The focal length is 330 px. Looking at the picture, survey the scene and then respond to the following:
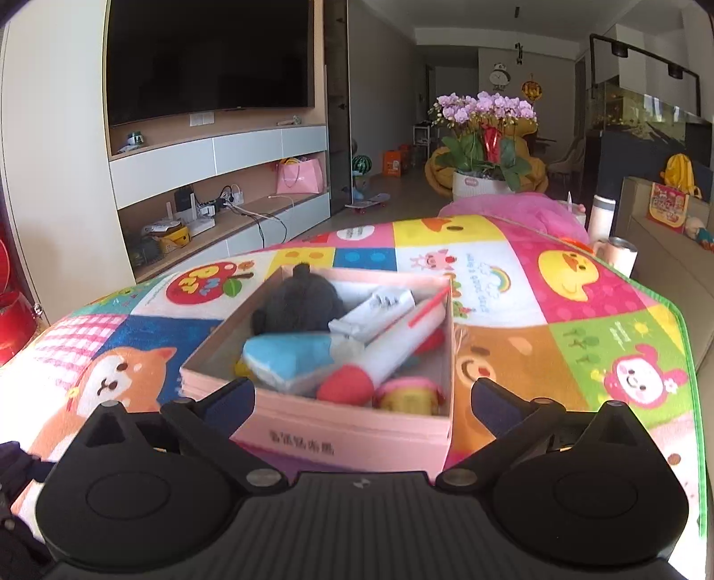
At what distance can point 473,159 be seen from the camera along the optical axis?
1.121 m

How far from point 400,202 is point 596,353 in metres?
2.768

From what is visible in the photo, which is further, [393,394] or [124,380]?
[124,380]

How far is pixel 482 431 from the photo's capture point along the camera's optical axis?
0.248 meters

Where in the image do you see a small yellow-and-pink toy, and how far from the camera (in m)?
(408, 395), 0.216 m

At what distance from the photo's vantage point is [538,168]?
5.248 feet

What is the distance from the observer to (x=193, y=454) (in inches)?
2.53

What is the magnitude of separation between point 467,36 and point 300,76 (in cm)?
393.2

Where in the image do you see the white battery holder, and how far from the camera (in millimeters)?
[379,307], 319 millimeters

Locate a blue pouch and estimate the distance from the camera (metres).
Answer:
(286, 357), 0.230 metres

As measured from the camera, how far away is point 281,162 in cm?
213.9

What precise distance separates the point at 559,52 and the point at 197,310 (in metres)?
5.808

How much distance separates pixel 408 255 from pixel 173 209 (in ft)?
5.037

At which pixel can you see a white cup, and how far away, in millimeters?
(618, 254), 596 millimeters

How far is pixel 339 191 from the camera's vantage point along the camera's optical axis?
103.97 inches

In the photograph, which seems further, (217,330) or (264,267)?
(264,267)

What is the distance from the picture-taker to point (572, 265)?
18.38 inches

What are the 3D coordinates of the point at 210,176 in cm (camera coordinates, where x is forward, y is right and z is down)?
(141.6, -73.5, -60.5)

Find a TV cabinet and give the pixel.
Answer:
(214, 178)

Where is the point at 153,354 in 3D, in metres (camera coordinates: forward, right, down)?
(0.337, -0.249, 0.064)

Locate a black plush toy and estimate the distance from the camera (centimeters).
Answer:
(299, 303), 31.2 centimeters

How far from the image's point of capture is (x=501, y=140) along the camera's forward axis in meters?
1.040

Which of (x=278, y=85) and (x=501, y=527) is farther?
(x=278, y=85)
